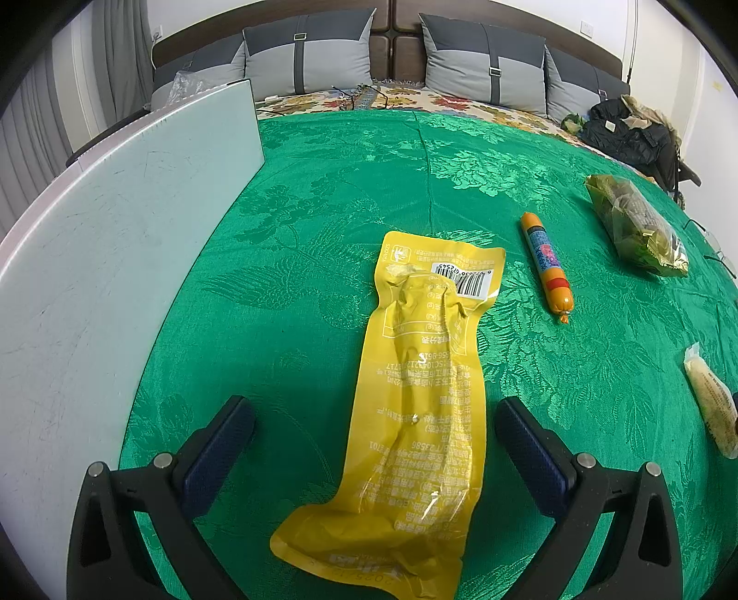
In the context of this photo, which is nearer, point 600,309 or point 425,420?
point 425,420

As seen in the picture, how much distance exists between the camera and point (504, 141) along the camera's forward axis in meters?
0.320

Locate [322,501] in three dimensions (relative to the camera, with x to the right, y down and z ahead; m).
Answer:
(-0.019, 0.069, 0.090)

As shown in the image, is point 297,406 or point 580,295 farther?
point 580,295

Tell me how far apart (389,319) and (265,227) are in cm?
12.2

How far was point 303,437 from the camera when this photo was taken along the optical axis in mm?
105

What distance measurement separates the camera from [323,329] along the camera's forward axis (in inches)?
5.33

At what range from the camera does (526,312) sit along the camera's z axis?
0.141 metres

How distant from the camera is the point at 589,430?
9.9 cm

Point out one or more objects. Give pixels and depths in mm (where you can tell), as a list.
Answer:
- greenish bag [634,224]
- orange sausage [547,267]: 146 mm
- flat yellow pouch [415,402]: 95 mm

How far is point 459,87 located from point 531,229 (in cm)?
109.7

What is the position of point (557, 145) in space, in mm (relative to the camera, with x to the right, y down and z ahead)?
(331, -307, 358)

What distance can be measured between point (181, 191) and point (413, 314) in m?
0.165

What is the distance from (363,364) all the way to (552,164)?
0.382 meters

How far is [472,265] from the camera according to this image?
14.5 centimetres

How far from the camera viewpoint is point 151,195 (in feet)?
0.381

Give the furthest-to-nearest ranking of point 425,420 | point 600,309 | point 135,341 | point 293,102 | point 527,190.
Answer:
point 293,102, point 527,190, point 600,309, point 135,341, point 425,420

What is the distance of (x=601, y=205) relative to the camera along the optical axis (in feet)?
0.635
